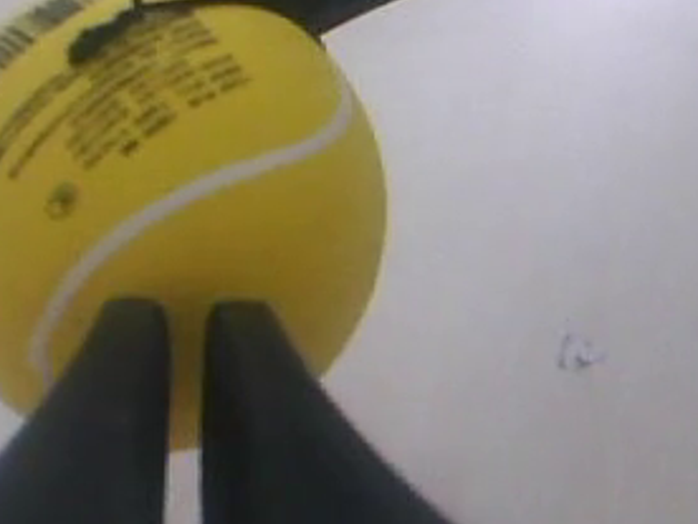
**Work out how far the ball near <145, 213> is from the camera's viewpoint.**
4.9 inches

**Is the spot at <577, 193> less than 9 inches away from where the picture was taken?**
no

**Estimate how far from the lens the spot at <532, 305> is.**
13.8 inches

**Distance of the ball near <145, 213> relative to the spot at <577, 193>?**
10.6 inches

